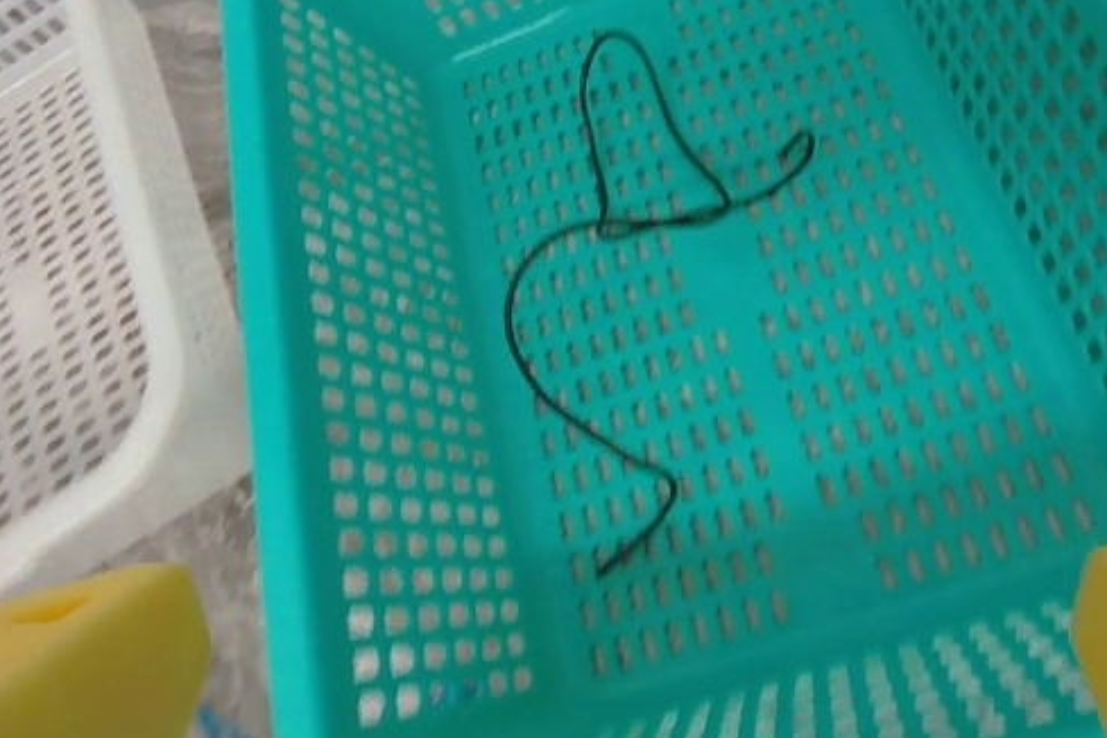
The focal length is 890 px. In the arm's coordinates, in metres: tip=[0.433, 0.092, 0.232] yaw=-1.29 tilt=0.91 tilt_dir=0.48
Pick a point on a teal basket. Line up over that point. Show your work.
Teal basket: pixel (265, 175)
Spot straight below the gripper: (812, 649)
Error right in the picture: about -0.144 m
Error up in the picture: about 0.136 m
Picture right, in the arm's axes = (cos(yaw), sin(yaw)) = (cos(-1.29), sin(-1.29)) = (0.277, -0.961)
Picture up, in the arm's axes = (-sin(yaw), cos(yaw)) = (0.961, 0.277)
Move = error right * picture right + error up * picture up = -0.144 * (0.277, -0.961) + 0.136 * (0.961, 0.277) = (0.091, 0.176) m
Goal = tip + move = (0.433, 0.092) + (0.091, 0.176) = (0.524, 0.268) m
Distance to move = sqrt(0.091^2 + 0.176^2) = 0.198 m
Lined up to begin with (within 0.02 m)? 0.198 >= 0.02, so no
